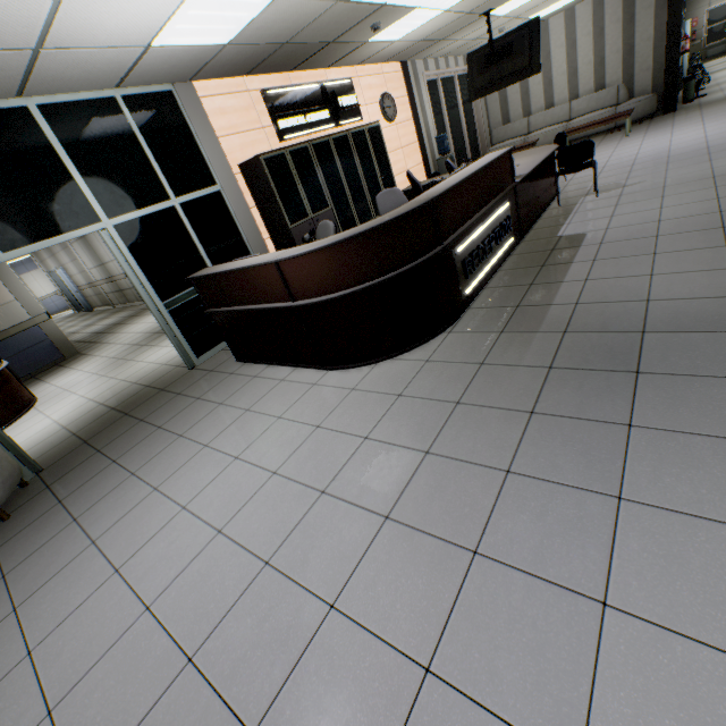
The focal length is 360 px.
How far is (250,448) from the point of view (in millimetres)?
2992

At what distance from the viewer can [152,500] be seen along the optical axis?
111 inches

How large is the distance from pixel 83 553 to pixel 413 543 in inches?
94.8

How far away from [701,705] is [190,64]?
643 centimetres

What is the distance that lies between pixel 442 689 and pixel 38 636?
7.65 feet

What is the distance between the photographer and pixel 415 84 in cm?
907

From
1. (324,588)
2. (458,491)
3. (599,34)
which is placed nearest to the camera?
(324,588)

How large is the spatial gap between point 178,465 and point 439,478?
229cm

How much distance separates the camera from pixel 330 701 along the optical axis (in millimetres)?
1381

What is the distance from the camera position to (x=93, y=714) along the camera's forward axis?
5.34ft

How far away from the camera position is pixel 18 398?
19.8ft

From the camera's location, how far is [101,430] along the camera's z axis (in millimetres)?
4355

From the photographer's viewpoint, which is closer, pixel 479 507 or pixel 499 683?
pixel 499 683

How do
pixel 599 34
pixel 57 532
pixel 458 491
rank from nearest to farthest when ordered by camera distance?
pixel 458 491, pixel 57 532, pixel 599 34

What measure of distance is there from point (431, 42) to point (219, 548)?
10.1 metres

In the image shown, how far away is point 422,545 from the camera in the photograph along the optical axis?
1790 millimetres

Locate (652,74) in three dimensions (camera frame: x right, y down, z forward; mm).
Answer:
(7878, -7847, 9867)

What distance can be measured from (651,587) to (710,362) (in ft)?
5.02

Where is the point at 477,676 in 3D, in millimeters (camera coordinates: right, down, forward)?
(409, 1125, 1302)

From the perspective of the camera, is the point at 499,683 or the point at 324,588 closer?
the point at 499,683

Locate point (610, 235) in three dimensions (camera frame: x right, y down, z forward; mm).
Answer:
(2902, -1494, 4250)

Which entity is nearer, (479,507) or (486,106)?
(479,507)

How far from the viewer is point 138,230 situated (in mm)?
4555
